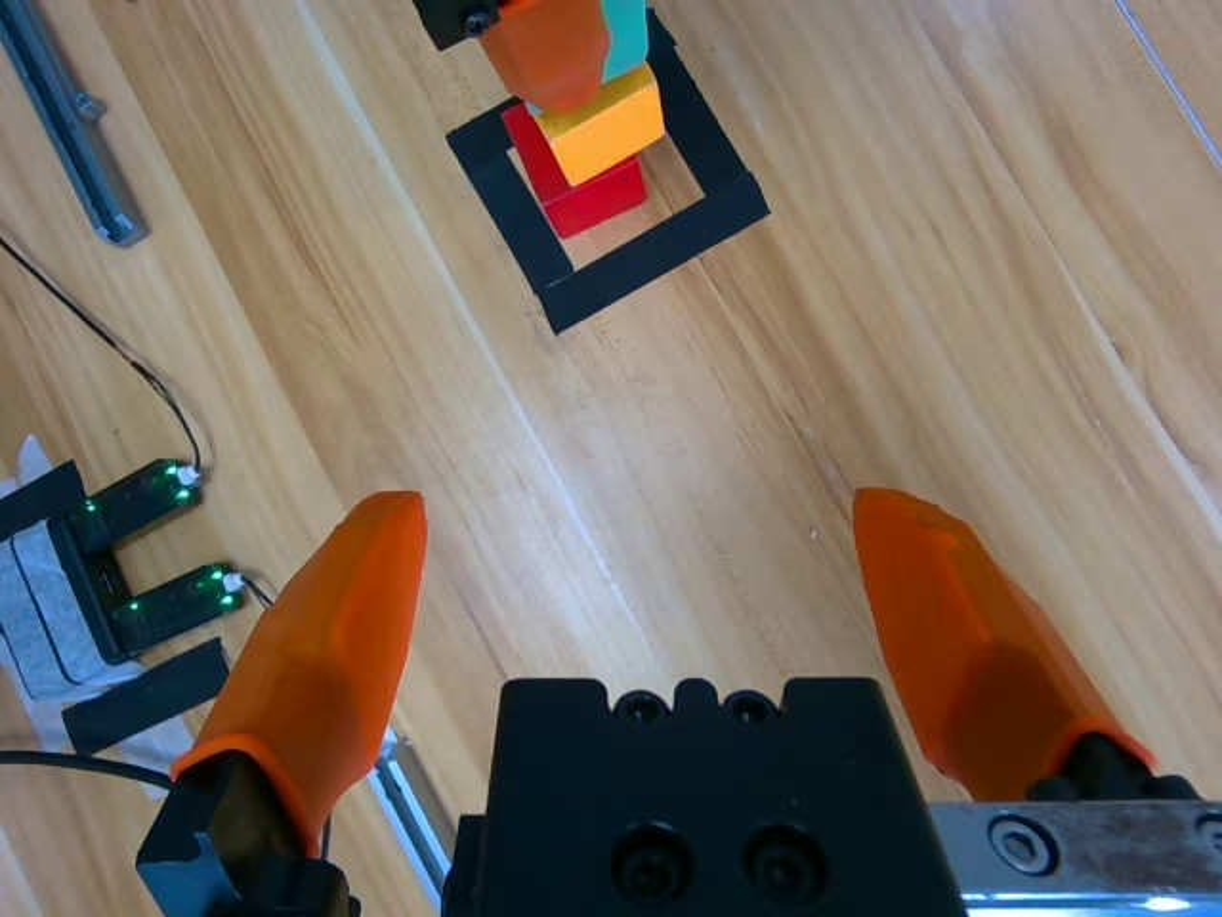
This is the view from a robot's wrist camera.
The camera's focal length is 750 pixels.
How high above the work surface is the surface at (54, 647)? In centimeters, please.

Approx. 1.7 cm

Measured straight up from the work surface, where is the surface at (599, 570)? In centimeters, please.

Approx. 0.0 cm

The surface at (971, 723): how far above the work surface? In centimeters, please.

Approx. 20.1 cm

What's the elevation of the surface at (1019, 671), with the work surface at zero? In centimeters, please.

Approx. 20.8 cm

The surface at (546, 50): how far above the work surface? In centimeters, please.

Approx. 13.4 cm

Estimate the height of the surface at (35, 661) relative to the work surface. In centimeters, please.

Approx. 1.8 cm

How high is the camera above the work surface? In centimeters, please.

Approx. 31.2 cm

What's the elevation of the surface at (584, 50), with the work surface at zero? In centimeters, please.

Approx. 12.6 cm

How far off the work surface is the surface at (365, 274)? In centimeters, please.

Approx. 0.0 cm

